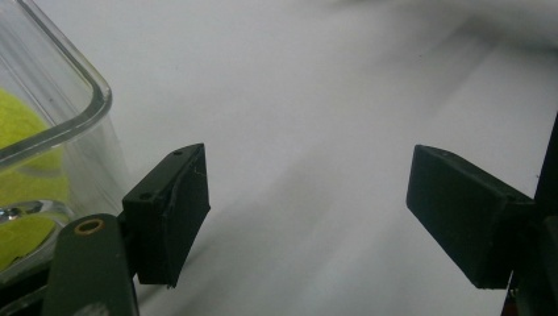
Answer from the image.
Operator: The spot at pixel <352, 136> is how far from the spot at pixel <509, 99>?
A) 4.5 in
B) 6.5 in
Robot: B
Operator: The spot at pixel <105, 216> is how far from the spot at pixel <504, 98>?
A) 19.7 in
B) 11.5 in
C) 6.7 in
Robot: B
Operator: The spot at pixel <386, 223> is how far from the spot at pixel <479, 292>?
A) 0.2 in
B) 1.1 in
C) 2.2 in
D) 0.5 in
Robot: C
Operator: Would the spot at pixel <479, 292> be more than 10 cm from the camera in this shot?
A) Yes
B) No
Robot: A
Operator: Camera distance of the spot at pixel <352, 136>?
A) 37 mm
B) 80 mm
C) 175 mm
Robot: C
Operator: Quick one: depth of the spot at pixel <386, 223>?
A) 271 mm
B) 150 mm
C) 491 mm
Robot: B
